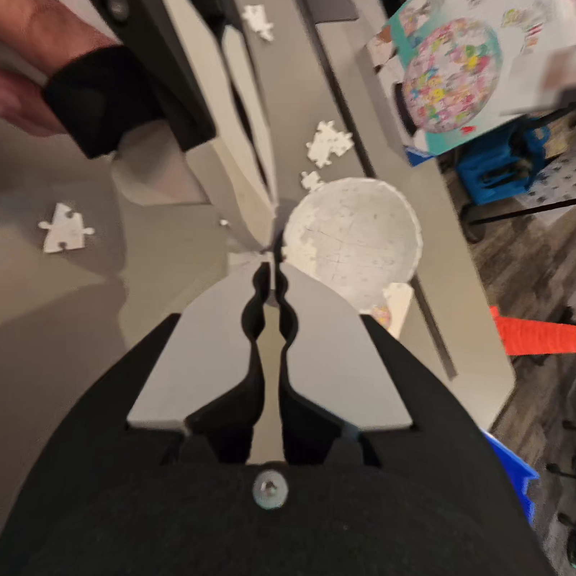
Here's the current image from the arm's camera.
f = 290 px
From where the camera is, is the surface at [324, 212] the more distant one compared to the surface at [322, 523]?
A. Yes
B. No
A
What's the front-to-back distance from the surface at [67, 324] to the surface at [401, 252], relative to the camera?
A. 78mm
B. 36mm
A
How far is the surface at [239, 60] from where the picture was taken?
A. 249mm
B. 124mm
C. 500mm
B
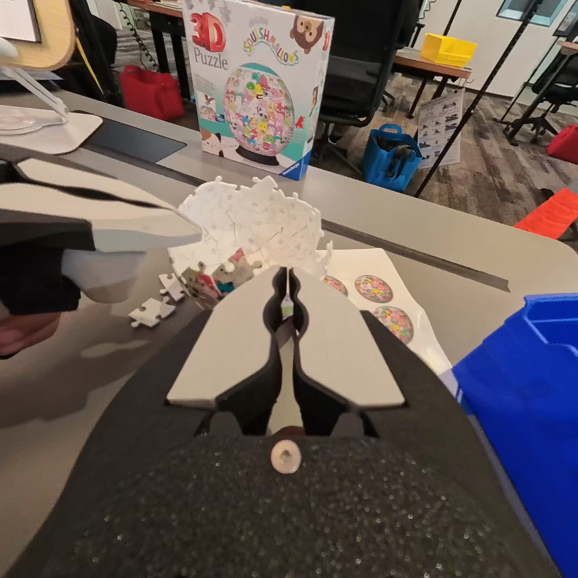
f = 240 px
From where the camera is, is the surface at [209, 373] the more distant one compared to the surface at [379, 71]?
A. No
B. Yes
A
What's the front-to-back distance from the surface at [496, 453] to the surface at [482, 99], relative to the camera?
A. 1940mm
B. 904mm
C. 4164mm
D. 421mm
C
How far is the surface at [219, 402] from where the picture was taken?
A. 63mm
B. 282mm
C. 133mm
A
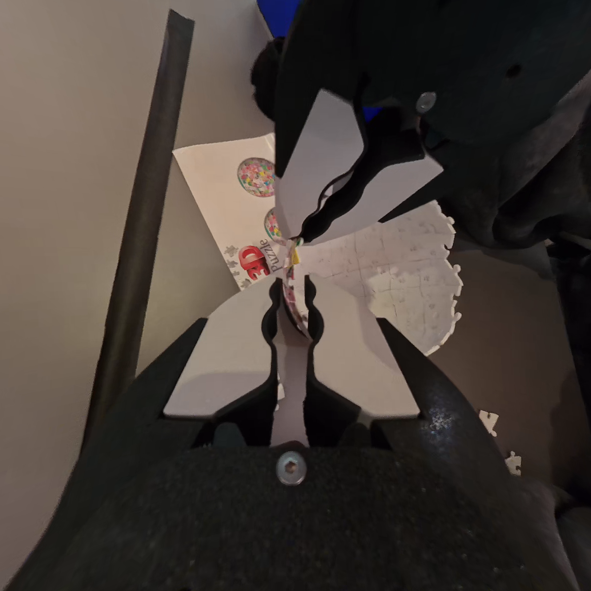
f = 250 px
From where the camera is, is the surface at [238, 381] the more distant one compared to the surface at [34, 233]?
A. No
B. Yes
A
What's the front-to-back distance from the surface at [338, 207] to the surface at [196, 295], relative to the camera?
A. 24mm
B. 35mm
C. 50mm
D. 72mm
D
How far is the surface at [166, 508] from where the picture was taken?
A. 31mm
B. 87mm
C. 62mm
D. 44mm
D
